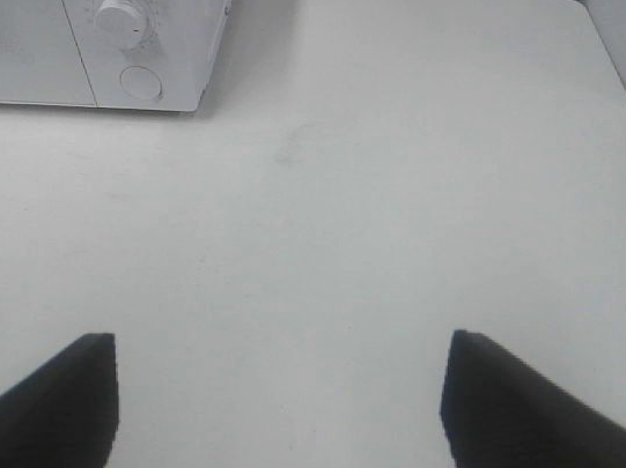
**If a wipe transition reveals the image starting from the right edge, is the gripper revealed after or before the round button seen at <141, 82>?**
before

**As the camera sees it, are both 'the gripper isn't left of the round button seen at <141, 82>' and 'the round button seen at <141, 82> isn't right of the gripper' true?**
yes

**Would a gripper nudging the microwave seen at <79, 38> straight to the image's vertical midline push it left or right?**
right

